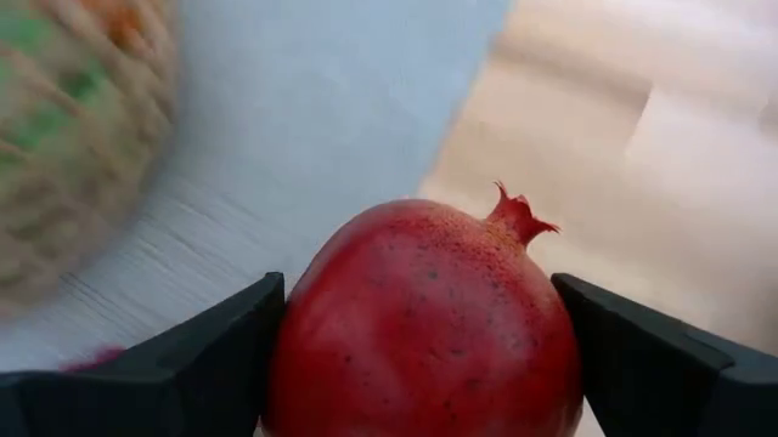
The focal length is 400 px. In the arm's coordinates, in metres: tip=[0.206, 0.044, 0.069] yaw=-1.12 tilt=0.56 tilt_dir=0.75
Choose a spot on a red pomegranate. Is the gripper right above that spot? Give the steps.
Red pomegranate: pixel (424, 322)
Going straight down, the gripper lands at: (426, 288)
Gap right in the image: about 0.002 m
Gap up in the image: about -0.007 m
Image right, in the arm's axes = (cos(yaw), sin(yaw)) = (cos(-1.12), sin(-1.12)) = (0.436, -0.900)
Image up, in the arm's axes = (-sin(yaw), cos(yaw)) = (0.900, 0.436)
Move = gap right * image right + gap up * image up = 0.002 * (0.436, -0.900) + (-0.007) * (0.900, 0.436) = (-0.005, -0.005) m
New position = tip + move = (0.206, 0.044) + (-0.005, -0.005) = (0.201, 0.039) m
Length of the move = sqrt((-0.005)^2 + (-0.005)^2) = 0.007 m
Lined up (within 0.02 m)? 0.007 < 0.02, so yes
